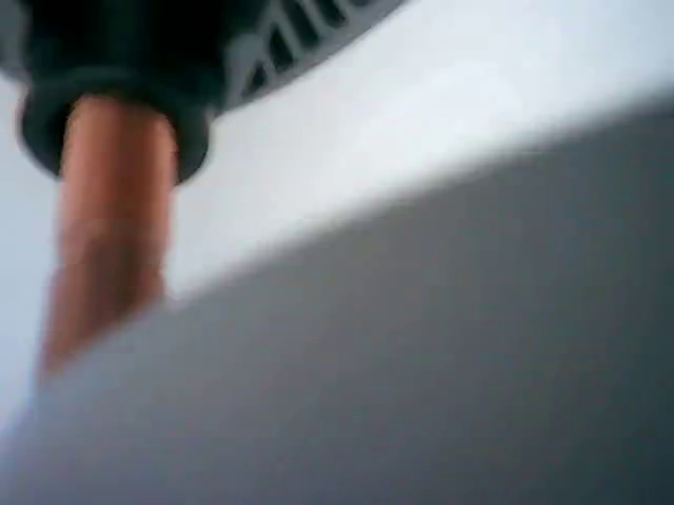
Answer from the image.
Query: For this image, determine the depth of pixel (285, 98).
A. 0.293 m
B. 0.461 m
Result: A. 0.293 m
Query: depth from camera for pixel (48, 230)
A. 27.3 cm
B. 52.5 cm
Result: A. 27.3 cm
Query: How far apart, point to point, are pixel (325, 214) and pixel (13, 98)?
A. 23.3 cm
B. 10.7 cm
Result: A. 23.3 cm
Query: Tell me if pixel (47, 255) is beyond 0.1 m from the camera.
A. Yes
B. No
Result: A. Yes
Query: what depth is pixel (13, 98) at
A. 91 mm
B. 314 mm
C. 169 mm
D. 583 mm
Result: B. 314 mm
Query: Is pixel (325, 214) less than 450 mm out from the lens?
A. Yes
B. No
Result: A. Yes
